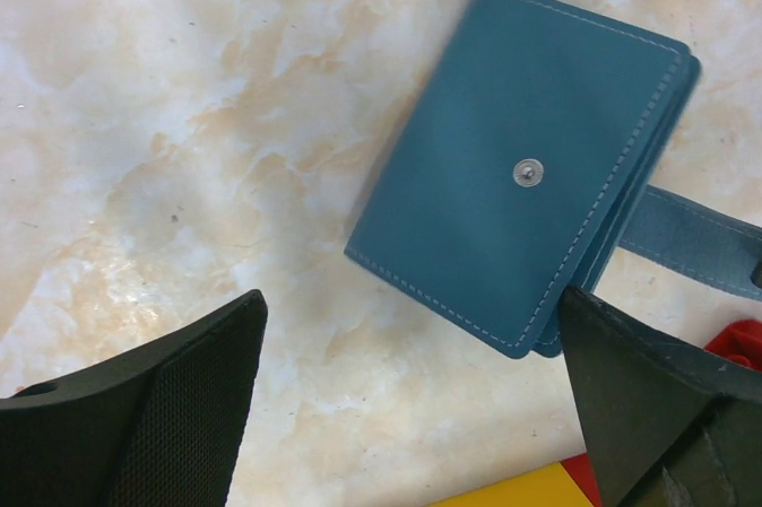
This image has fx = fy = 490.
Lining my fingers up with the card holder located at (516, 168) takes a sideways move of 3 cm to the right.
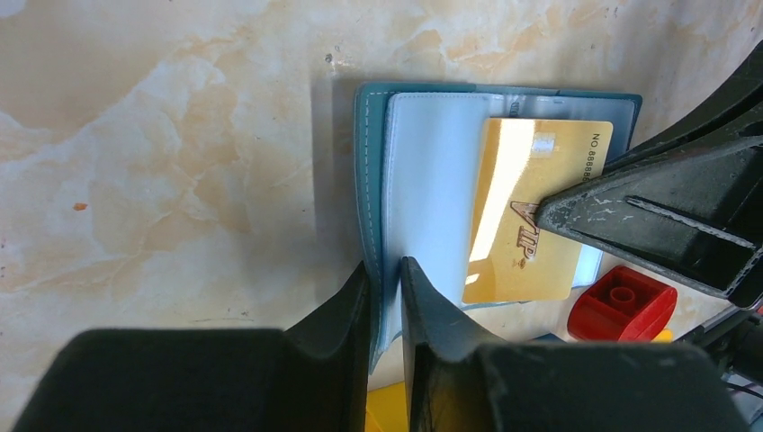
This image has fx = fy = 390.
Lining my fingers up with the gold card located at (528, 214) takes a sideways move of 6 cm to the right.
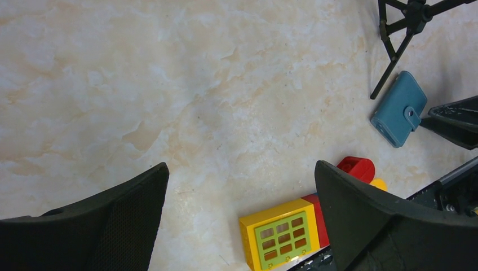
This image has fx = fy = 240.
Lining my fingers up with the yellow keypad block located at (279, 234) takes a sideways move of 5 cm to the right.
